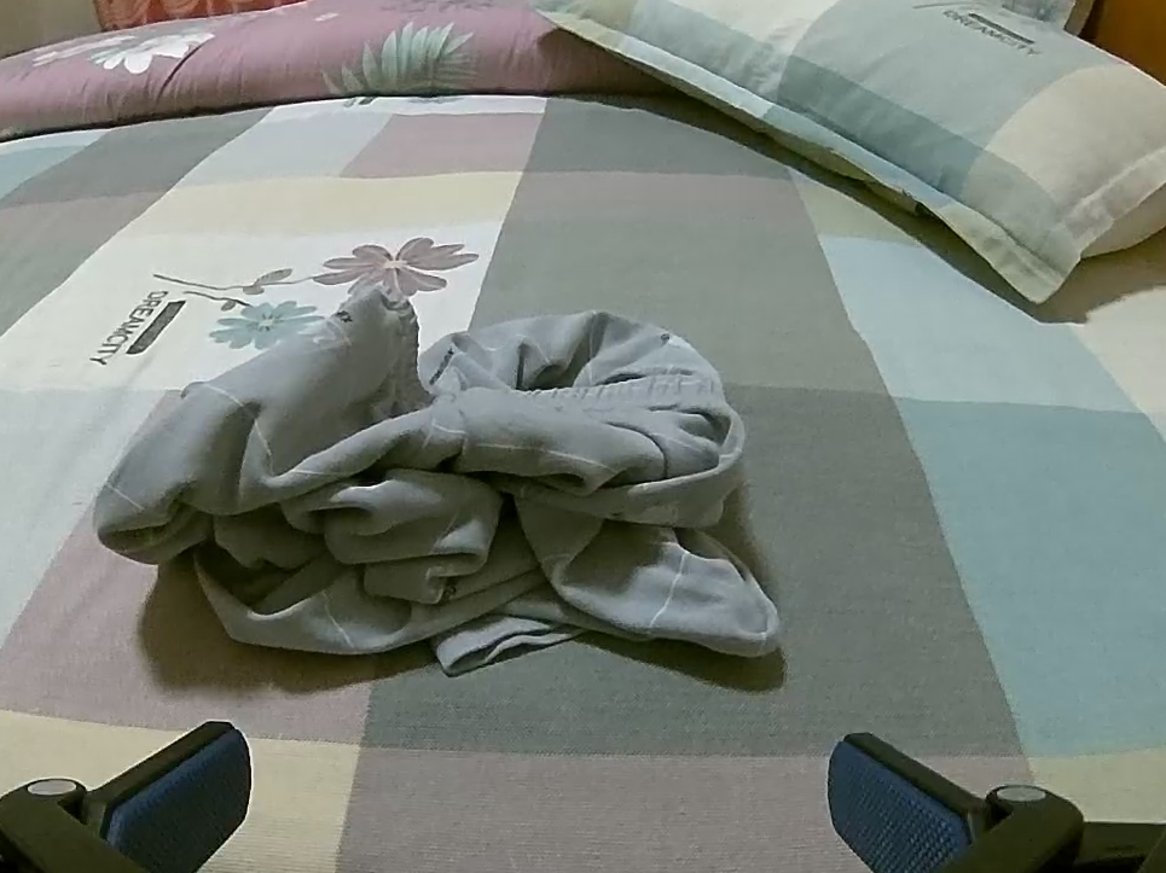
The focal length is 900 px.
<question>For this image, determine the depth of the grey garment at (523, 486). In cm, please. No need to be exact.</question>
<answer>33 cm</answer>
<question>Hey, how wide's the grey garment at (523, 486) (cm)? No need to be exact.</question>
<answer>22 cm</answer>
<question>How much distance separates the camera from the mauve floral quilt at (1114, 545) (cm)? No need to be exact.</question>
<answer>37 cm</answer>
